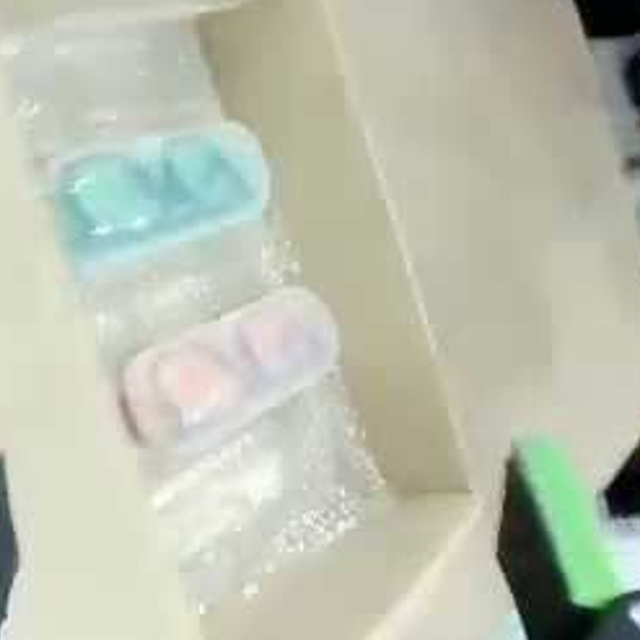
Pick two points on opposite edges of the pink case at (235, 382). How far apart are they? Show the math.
Real size ≈ 6.6 cm
Edges: (208, 321), (251, 418)
Size in pixels = √((251 - 208)² + (418 - 321)²) = 106 px
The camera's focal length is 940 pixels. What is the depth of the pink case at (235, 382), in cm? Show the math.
Depth = focal length · real size / size in pixels = 940 · 6.6 / 106 = 58.5 cm
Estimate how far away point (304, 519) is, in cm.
57.4
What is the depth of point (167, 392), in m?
0.522
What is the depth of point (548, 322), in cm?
92.1
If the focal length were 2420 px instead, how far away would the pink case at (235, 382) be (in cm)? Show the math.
Depth = focal length · real size / size in pixels = 2420 · 6.6 / 106 = 150.7 cm
